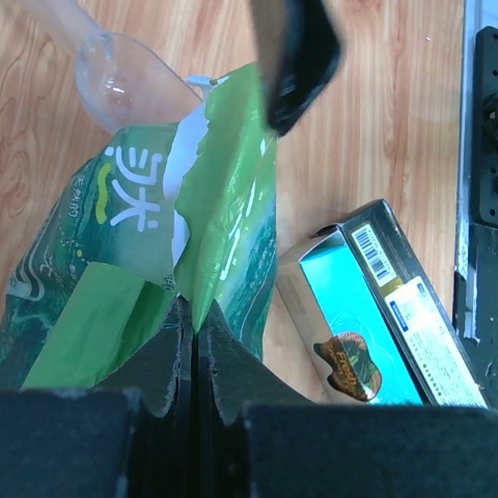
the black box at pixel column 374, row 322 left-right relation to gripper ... Right
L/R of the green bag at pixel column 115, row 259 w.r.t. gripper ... Left
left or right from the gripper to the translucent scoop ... Left
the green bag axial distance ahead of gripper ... 2.5 cm
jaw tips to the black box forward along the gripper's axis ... 7.4 cm
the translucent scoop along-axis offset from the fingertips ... 20.7 cm
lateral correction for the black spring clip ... Right
